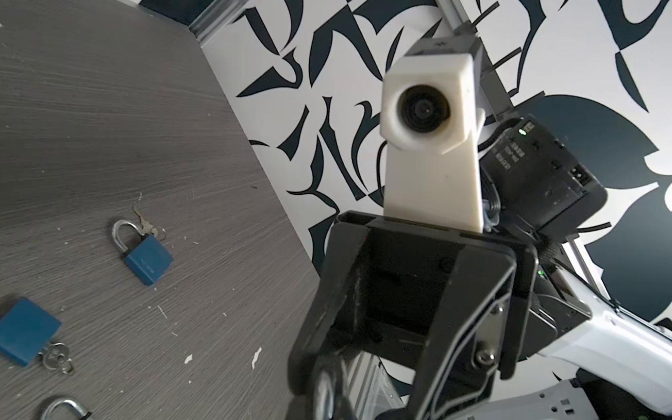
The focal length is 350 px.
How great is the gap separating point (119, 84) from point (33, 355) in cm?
35.5

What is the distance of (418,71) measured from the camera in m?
0.13

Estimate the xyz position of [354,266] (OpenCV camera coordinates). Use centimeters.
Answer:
(0.8, 2.4, 15.8)

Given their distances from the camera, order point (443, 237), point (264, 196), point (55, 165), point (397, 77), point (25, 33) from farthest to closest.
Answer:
point (264, 196) > point (25, 33) > point (55, 165) > point (443, 237) > point (397, 77)

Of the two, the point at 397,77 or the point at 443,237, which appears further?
the point at 443,237

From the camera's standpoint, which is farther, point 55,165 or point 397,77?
point 55,165

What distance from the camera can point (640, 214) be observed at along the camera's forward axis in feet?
2.03

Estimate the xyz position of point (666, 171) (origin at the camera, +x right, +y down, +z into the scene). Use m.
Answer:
(0.538, -0.057, 0.600)

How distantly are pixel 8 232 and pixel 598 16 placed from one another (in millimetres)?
826

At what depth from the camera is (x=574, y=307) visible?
0.26 meters

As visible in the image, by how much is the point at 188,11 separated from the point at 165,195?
462mm

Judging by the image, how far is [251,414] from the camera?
1.358 ft

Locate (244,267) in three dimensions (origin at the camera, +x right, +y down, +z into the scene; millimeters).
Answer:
(-143, 84, 527)

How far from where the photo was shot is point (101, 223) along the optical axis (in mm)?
351

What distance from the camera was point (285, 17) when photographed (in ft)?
2.39

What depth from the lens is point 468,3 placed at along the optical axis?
63.7cm

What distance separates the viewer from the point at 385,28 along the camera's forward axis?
682mm

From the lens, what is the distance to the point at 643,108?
59.6cm

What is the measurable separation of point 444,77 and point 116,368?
13.64 inches

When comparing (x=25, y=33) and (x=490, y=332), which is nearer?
(x=490, y=332)

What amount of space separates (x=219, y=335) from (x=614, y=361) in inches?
15.77

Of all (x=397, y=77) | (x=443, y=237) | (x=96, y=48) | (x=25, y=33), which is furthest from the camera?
(x=96, y=48)

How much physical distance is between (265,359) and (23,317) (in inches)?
11.58
